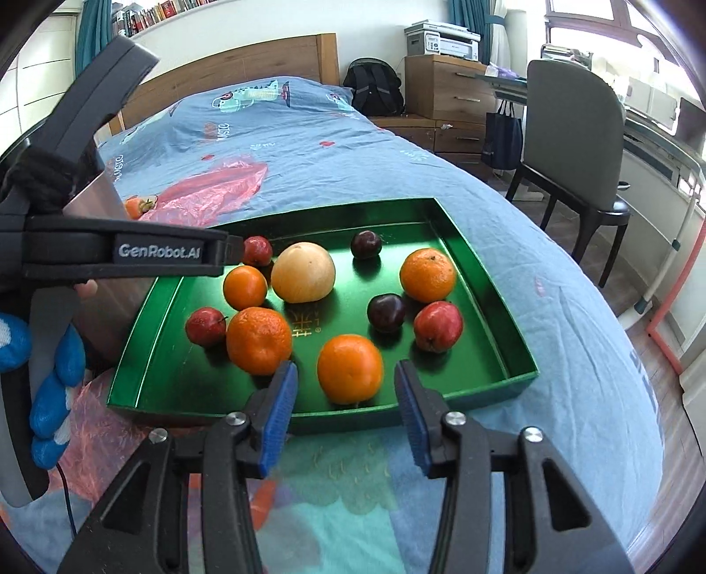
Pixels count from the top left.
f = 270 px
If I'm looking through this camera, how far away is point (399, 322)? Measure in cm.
About 18.8 cm from the camera.
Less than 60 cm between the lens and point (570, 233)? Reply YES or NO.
NO
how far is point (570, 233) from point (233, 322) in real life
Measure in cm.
I'd say 173.4 cm.
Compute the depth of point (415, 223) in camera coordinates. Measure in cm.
The camera is 29.6 cm from point (415, 223).
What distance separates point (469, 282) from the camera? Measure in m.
It's 0.219 m away.
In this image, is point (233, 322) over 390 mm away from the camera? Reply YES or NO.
NO
